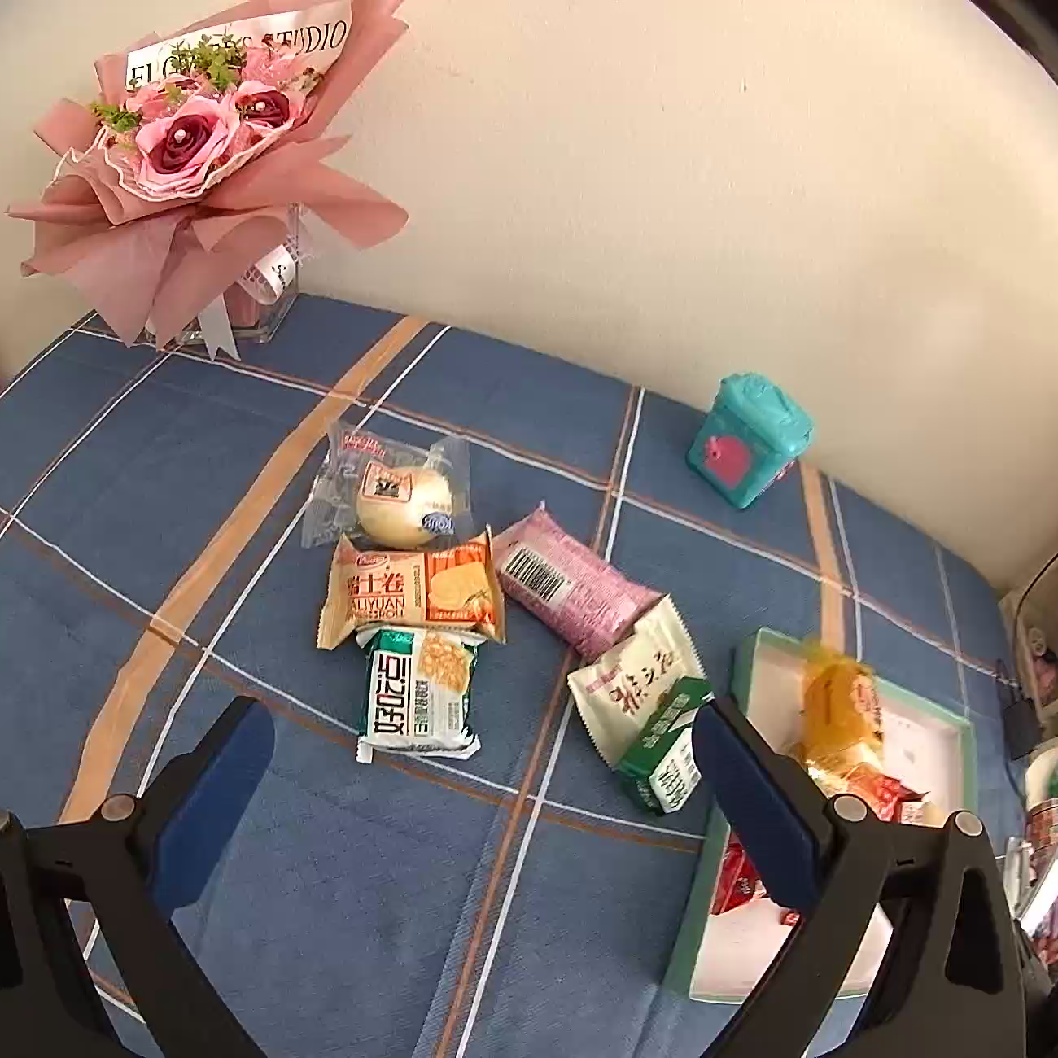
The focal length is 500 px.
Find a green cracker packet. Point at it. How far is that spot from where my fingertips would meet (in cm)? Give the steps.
Where the fingertips would meet: pixel (478, 689), depth ≈ 13.1 cm
Green cracker packet: pixel (421, 670), depth ≈ 24.5 cm
Ahead = object depth - fingertip depth = 24.5 - 13.1 = 11.4 cm
Right of the fingertips ≈ -2.9 cm
Down from the fingertips ≈ 2.1 cm
Distance = sqrt(ahead^2 + right^2 + down^2) = sqrt(11.4^2 + (-2.9)^2 + 2.1^2) = 11.9 cm
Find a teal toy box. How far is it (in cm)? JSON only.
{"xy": [755, 431], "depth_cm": 32.9}
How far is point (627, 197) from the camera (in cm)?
34.7
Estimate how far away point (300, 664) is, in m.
0.259
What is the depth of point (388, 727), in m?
0.225
